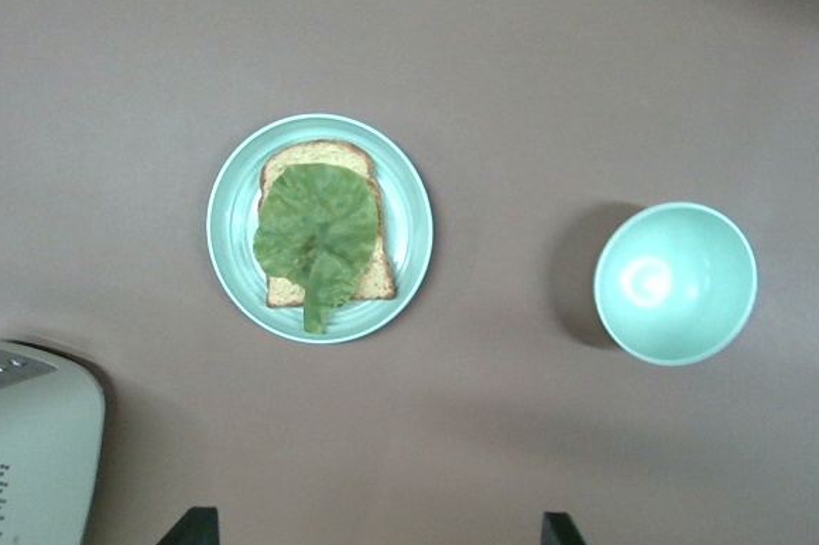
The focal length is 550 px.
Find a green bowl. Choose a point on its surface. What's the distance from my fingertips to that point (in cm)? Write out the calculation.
Where the fingertips would meet: pixel (381, 541), depth ≈ 16.4 cm
Green bowl: pixel (675, 271), depth ≈ 49.2 cm
Ahead = object depth - fingertip depth = 49.2 - 16.4 = 32.8 cm
Right of the fingertips ≈ 24.5 cm
Down from the fingertips ≈ -11.9 cm
Straight-line distance = sqrt(ahead^2 + right^2 + down^2) = sqrt(32.8^2 + 24.5^2 + (-11.9)^2) = 42.6 cm
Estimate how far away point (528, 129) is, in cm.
48.8
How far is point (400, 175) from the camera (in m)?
0.48
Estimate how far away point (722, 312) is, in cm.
47.1
